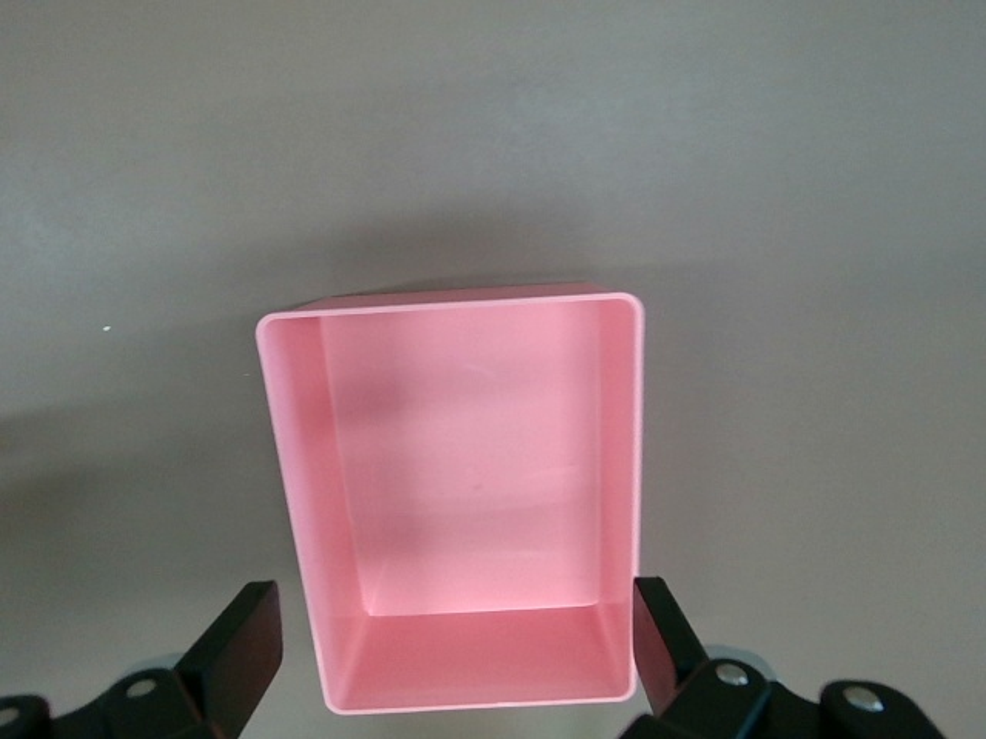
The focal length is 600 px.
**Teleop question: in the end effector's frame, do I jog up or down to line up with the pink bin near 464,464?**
Down.

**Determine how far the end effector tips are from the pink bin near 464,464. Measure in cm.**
34.3 cm.

